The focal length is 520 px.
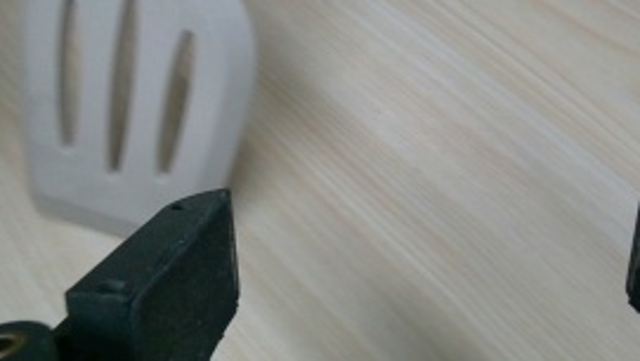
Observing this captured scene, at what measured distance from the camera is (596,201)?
0.162 meters

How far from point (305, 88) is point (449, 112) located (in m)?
0.055

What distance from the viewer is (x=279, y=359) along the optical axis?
0.527 ft

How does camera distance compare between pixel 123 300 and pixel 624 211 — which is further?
pixel 624 211

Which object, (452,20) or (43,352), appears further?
(452,20)

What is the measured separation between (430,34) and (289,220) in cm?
9.1

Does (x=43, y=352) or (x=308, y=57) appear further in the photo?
(x=308, y=57)

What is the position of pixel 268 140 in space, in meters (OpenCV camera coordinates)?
(-0.018, -0.015, 0.191)

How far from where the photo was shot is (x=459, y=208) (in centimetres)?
16.9

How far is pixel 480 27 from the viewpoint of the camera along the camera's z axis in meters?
0.195

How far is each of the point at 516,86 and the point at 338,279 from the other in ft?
0.314

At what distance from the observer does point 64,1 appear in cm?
16.7

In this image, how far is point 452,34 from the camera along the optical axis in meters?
0.196

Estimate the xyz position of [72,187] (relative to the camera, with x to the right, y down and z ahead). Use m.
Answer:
(-0.083, 0.002, 0.186)

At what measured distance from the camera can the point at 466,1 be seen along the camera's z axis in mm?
201

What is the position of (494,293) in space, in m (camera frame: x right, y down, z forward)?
(0.056, 0.036, 0.157)

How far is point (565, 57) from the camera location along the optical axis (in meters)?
0.184

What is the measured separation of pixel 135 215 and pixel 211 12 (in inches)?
2.82

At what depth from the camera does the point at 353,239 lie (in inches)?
6.75

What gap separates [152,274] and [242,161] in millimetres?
118

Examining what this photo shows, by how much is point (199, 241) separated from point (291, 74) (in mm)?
125

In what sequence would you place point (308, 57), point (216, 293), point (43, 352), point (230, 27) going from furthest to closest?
point (308, 57) > point (230, 27) > point (216, 293) > point (43, 352)

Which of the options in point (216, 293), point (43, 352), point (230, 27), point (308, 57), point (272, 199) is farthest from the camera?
point (308, 57)
